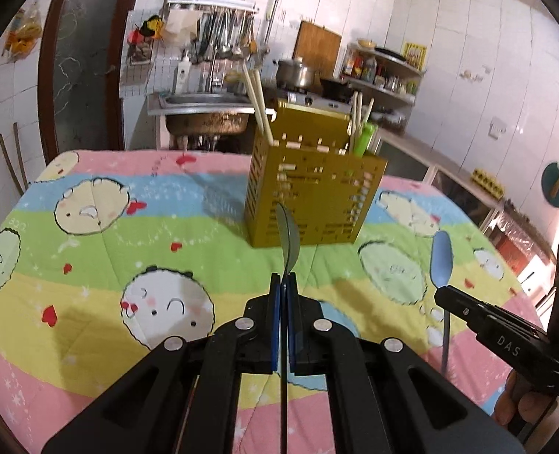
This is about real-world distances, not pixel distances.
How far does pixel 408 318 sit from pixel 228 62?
158.1 cm

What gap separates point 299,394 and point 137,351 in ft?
0.464

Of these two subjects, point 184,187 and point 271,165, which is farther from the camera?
point 184,187

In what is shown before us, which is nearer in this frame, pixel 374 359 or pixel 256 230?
pixel 374 359

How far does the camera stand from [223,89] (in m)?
1.275

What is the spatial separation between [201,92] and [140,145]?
0.538m

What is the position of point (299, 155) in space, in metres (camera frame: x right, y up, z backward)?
(0.020, 0.070, -0.216)

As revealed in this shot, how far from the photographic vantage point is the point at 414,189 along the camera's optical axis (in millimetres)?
528

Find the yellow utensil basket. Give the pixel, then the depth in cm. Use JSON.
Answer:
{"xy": [312, 200], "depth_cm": 25.4}

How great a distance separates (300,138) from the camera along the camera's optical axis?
0.281 meters

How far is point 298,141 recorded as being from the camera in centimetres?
28.3

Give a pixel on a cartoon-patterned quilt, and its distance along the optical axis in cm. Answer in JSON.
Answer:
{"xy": [135, 255], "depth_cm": 21.9}

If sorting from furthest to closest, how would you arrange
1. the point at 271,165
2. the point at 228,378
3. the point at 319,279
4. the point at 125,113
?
the point at 125,113 → the point at 319,279 → the point at 271,165 → the point at 228,378

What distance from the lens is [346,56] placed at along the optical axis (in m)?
1.553

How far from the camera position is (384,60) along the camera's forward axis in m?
1.479

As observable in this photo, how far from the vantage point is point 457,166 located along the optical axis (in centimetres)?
137.2

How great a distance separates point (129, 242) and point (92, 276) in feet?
0.216

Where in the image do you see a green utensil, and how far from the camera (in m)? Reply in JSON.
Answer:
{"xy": [365, 139], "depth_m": 0.279}

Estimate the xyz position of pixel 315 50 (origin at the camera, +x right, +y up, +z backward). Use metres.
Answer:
(0.279, 1.403, -1.390)

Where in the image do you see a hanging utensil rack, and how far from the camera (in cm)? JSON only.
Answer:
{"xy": [212, 34], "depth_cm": 95.5}

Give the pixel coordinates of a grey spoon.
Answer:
(288,236)

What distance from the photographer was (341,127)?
0.934 feet

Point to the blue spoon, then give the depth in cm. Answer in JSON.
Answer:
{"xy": [441, 261], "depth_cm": 16.4}
